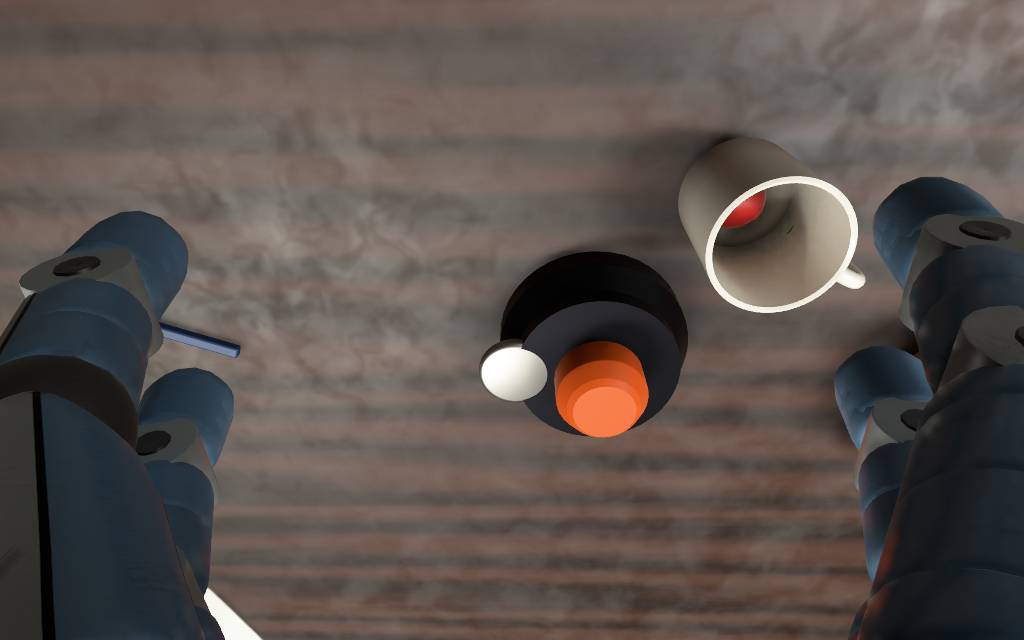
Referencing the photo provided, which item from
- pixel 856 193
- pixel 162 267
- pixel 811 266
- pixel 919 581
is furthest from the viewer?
pixel 856 193

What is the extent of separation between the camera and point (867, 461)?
116mm

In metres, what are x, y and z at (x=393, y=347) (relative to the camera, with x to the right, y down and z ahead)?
(-0.100, 0.023, 0.549)

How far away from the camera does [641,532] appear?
0.659 meters

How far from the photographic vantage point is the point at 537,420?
58.7 centimetres

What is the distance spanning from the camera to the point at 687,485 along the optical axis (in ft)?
2.050

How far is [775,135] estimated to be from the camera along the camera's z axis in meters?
0.455

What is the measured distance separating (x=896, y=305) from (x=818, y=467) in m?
0.175

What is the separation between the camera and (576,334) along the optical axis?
0.474 m

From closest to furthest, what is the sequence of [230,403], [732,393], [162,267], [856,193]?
[162,267], [230,403], [856,193], [732,393]

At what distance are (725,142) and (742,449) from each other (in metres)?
0.292

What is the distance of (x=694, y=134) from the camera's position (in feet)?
1.494

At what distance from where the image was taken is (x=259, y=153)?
46.6 centimetres

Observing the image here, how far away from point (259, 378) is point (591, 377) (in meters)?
0.300

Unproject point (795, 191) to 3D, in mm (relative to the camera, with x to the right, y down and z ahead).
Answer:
(203, -92, 466)

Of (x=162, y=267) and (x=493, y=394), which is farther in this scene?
(x=493, y=394)

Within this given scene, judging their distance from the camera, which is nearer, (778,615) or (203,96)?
(203,96)

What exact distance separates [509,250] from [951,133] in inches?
12.61

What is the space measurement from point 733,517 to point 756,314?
0.233 metres

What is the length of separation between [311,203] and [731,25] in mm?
315

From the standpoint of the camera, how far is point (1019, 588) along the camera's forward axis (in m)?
0.045

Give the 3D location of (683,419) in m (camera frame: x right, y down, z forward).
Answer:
(0.154, 0.089, 0.584)

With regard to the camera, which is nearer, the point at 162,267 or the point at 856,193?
the point at 162,267
